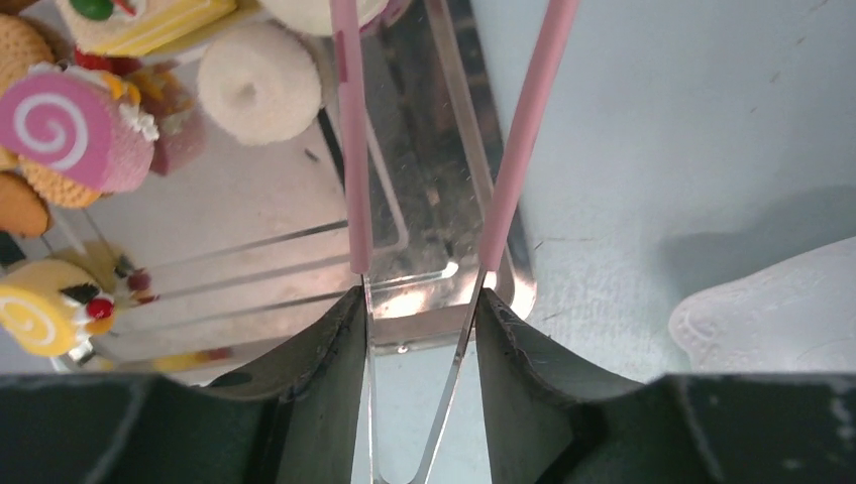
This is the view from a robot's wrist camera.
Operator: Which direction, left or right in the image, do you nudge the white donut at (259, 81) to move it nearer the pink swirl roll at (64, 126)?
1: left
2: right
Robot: 1: left
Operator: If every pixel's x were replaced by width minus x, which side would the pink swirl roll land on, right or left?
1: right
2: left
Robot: 1: right
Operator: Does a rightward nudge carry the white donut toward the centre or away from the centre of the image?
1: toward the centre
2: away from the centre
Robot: 1: toward the centre
